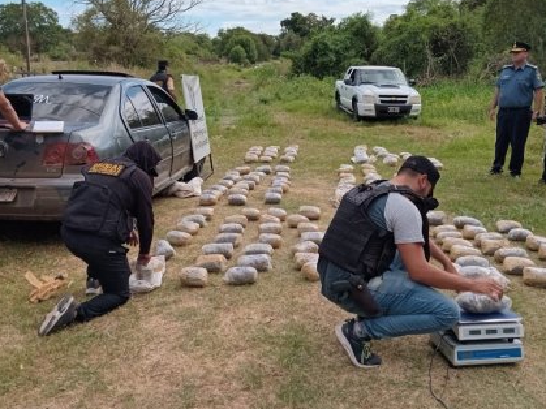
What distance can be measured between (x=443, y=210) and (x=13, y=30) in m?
60.8

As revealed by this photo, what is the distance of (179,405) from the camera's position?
10.2 ft

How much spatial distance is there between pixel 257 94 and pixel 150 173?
2121 cm

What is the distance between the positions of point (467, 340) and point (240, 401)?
1.27 m

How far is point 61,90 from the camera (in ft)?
19.2

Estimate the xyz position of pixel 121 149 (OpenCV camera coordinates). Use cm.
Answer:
(-138, -51, 566)

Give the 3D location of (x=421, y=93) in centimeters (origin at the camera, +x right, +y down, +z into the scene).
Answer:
(532, -399, 2204)

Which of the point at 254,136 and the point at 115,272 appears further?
the point at 254,136

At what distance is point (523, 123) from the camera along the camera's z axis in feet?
27.2

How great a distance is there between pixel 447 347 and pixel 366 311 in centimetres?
52

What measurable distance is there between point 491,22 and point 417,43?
130 inches

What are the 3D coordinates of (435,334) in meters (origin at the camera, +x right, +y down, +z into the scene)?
(0.95, 0.75, 3.58)

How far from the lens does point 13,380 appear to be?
3356 mm

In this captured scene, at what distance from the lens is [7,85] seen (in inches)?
237

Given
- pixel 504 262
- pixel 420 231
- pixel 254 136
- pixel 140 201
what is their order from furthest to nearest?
pixel 254 136 > pixel 504 262 > pixel 140 201 > pixel 420 231

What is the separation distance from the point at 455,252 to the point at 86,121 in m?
3.41

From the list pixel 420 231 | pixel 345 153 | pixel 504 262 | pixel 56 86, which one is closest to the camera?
pixel 420 231

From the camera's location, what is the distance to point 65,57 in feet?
116

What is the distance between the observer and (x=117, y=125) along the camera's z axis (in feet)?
18.8

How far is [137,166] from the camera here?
4.22 metres

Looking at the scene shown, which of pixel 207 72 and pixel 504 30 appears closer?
pixel 504 30

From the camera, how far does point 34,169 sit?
5.19 metres

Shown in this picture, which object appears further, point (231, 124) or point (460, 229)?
point (231, 124)
